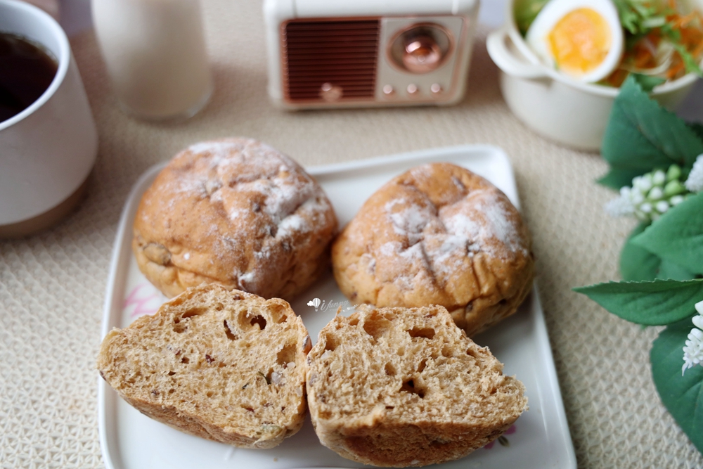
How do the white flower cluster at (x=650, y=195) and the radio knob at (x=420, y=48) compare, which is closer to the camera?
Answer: the white flower cluster
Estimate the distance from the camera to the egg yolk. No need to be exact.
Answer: 420 mm
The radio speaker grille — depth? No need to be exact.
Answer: 438 mm
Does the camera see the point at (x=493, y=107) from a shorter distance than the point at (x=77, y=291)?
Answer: no
